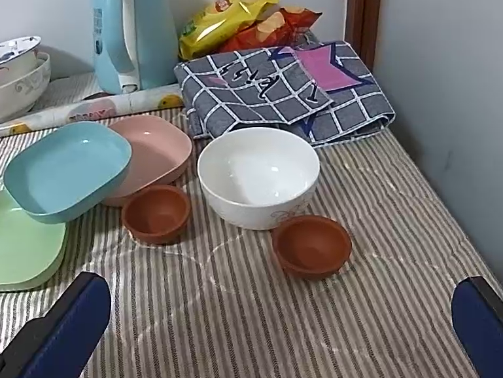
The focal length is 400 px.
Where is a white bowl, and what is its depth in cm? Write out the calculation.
Position in the image: (257, 174)
Edges: (199, 178), (317, 178)
Size in the image = 317 - 199 = 118 px
True size ≈ 11.8 cm
Distance from the camera = focal length * true size / size in the image = 400 * 11.8 / 118 = 40.0 cm
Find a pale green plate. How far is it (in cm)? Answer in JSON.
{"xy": [6, 251], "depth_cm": 35.9}
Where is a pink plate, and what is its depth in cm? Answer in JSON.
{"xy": [162, 151], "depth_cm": 50.1}
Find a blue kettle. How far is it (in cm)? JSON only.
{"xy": [137, 44], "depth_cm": 54.9}
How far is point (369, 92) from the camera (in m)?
0.538
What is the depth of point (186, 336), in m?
0.309
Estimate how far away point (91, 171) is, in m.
0.408
